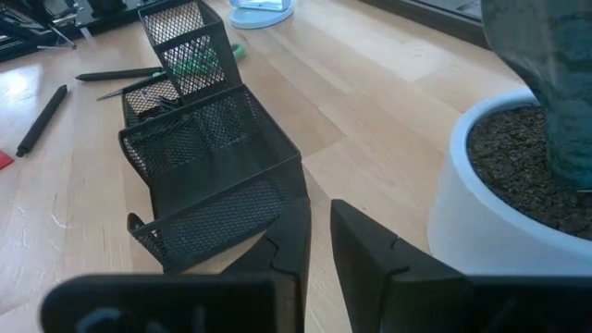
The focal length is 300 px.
The distance separating the round white plant pot @ (518,203) and the spot at (349,30) is roughly 14.0 inches.
The scene depth at the round white plant pot @ (518,203) is 4.5 inches.
Of the spot at (428,190) and the spot at (485,238), the shallower in depth is the spot at (485,238).
In terms of distance to the camera, between the spot at (299,228) and the spot at (27,161) the larger belongs to the spot at (27,161).
The distance from the camera to the spot at (358,252) is 3.1 inches.
Of the spot at (155,222) and the spot at (349,30), the one farther from the camera is the spot at (349,30).
